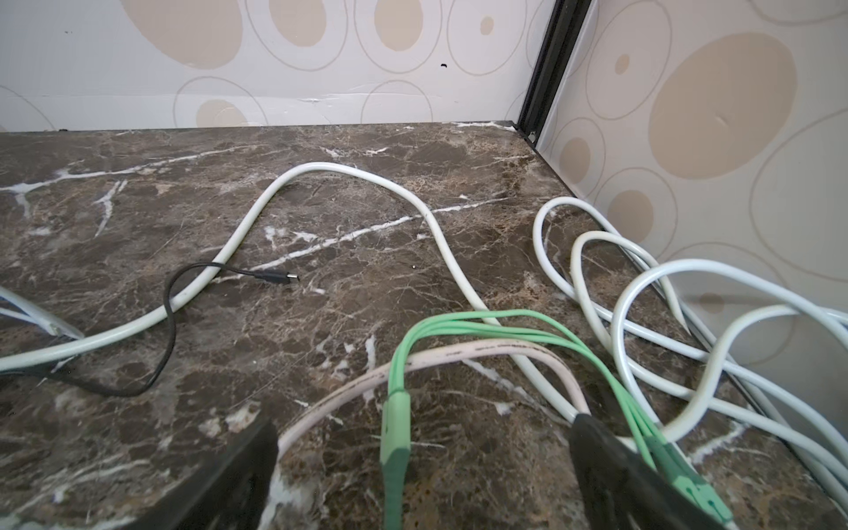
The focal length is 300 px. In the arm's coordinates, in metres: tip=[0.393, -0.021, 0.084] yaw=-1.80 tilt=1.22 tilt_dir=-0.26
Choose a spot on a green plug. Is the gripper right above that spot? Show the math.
Green plug: pixel (395, 452)
Spot straight below the gripper: (416, 447)
Offset right in the picture ≈ -0.008 m
Offset up in the picture ≈ -0.002 m
Picture right, in the arm's axes = (cos(yaw), sin(yaw)) = (cos(-1.80), sin(-1.80)) = (-0.227, -0.974)
Picture up, in the arm's axes = (-sin(yaw), cos(yaw)) = (0.974, -0.227)
Move = offset right * picture right + offset up * picture up = -0.008 * (-0.227, -0.974) + (-0.002) * (0.974, -0.227) = (0.000, 0.008) m
Target = tip + move = (0.393, -0.021) + (0.000, 0.008) = (0.393, -0.013) m
Distance to move = sqrt(0.000^2 + 0.008^2) = 0.008 m
Lined up (within 0.02 m)? 0.008 < 0.02, so yes
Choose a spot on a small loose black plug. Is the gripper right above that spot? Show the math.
Small loose black plug: pixel (281, 276)
Spot straight below the gripper: (416, 447)
Offset right in the picture ≈ -0.094 m
Offset up in the picture ≈ 0.107 m
Picture right, in the arm's axes = (cos(yaw), sin(yaw)) = (cos(-1.80), sin(-1.80)) = (-0.227, -0.974)
Picture up, in the arm's axes = (-sin(yaw), cos(yaw)) = (0.974, -0.227)
Move = offset right * picture right + offset up * picture up = -0.094 * (-0.227, -0.974) + 0.107 * (0.974, -0.227) = (0.126, 0.067) m
Target = tip + move = (0.393, -0.021) + (0.126, 0.067) = (0.519, 0.046) m
Distance to move = sqrt(0.126^2 + 0.067^2) = 0.143 m
Lined up (within 0.02 m)? 0.143 >= 0.02, so no
